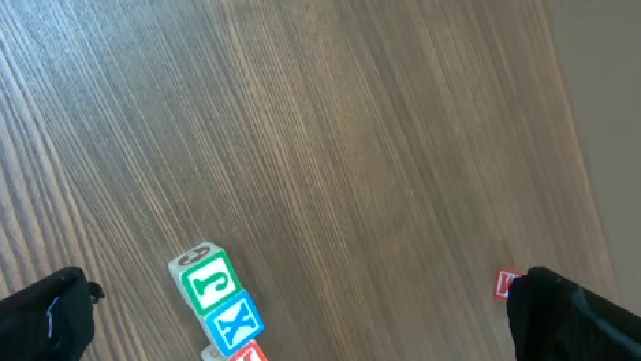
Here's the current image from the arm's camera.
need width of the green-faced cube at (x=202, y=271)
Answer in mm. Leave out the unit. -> 32
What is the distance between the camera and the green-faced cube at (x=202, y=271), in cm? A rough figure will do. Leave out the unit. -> 26
